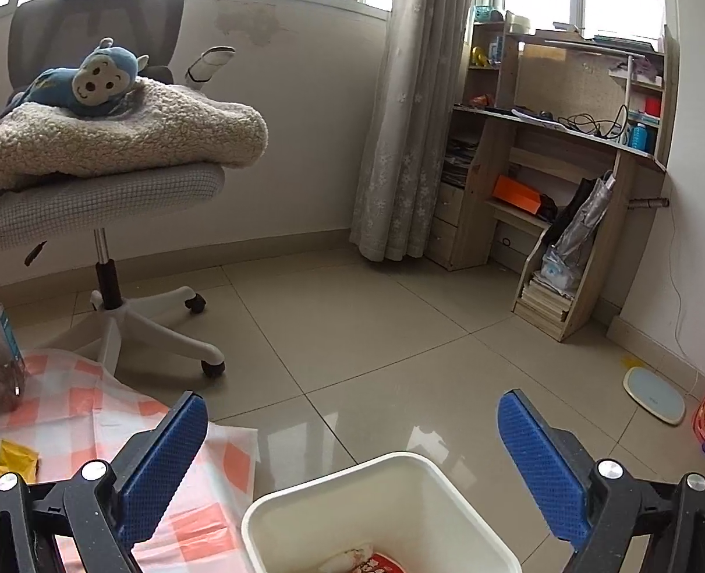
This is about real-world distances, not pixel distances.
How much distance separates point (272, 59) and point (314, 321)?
969 millimetres

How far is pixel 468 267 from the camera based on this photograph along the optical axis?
164.6 cm

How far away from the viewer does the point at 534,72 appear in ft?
4.423

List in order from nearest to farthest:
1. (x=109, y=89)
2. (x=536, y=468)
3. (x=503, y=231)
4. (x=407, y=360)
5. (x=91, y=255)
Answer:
(x=536, y=468) < (x=109, y=89) < (x=407, y=360) < (x=91, y=255) < (x=503, y=231)

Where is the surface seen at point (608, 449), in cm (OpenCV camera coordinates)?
(66.6, 41.9, 68.4)

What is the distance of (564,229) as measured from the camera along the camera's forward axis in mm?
1070

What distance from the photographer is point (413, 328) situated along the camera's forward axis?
113.2cm

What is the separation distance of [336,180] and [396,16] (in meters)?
0.752

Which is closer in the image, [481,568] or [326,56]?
[481,568]

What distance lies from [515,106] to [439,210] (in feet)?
2.315

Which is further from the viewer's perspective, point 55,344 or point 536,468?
point 55,344

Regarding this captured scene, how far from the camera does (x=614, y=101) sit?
1047mm

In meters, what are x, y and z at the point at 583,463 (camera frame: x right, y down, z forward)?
(0.057, 0.043, 0.067)

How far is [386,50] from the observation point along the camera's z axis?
1.147 m

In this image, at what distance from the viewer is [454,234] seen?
1.500 meters

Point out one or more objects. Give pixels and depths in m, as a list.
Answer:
- white bin (343, 477): 0.351 m
- wooden desk (559, 159): 1.293 m
- red wrapper (384, 570): 0.417 m

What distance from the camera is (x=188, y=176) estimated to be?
20.83 inches

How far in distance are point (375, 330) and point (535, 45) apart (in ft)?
5.122
